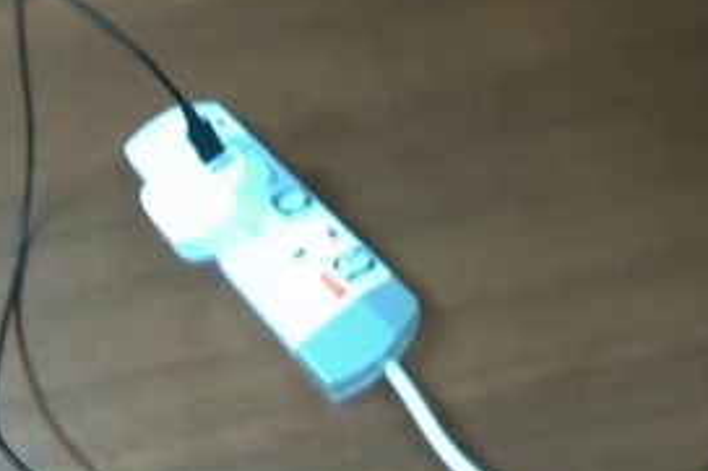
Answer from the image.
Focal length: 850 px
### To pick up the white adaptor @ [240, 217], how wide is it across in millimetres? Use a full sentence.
The physical width of the white adaptor @ [240, 217] comes out to 69 millimetres.

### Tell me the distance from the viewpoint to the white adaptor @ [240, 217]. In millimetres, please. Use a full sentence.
The depth of the white adaptor @ [240, 217] is 454 millimetres.

